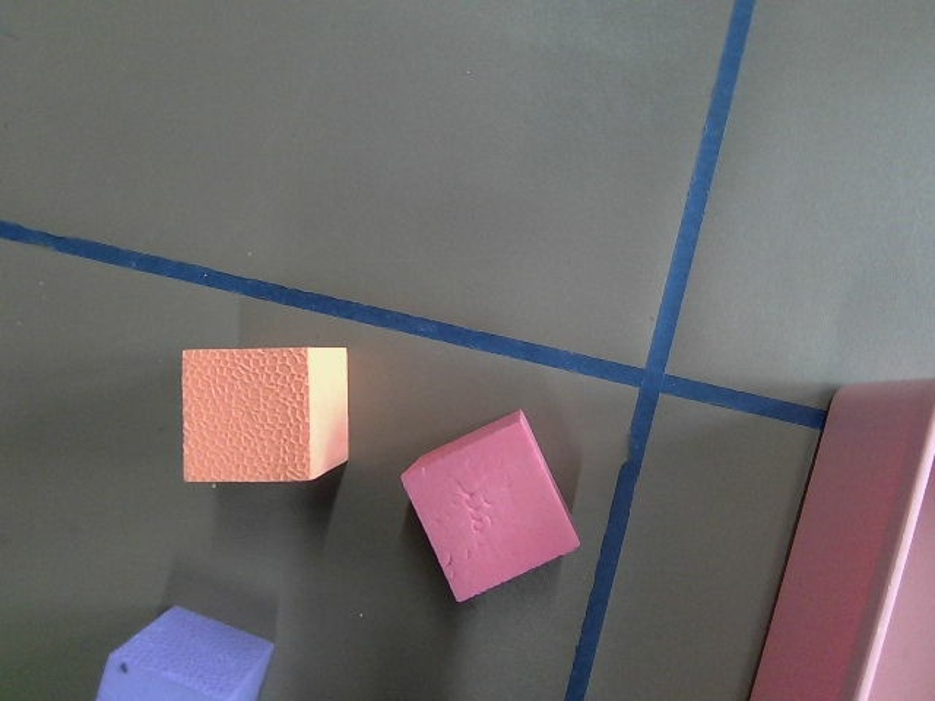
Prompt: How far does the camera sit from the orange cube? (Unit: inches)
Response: 12.0 inches

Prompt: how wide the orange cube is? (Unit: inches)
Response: 3.2 inches

